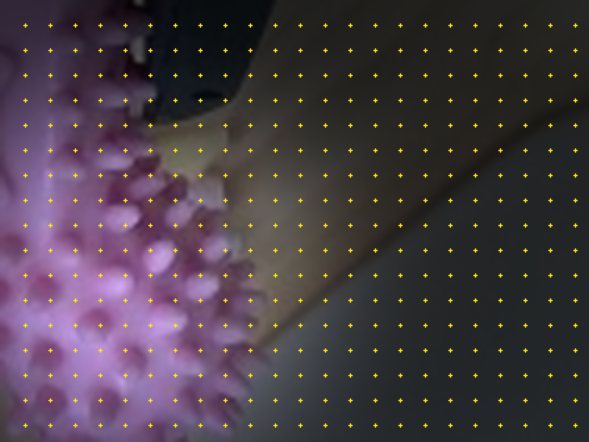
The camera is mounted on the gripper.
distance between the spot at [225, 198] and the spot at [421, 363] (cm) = 6.9
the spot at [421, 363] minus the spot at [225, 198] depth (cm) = -4.2
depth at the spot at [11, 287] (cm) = 9.1
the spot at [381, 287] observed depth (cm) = 23.9
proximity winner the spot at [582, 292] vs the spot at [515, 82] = spot at [582, 292]
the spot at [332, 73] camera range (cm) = 23.6
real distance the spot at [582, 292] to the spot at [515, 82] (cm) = 6.3
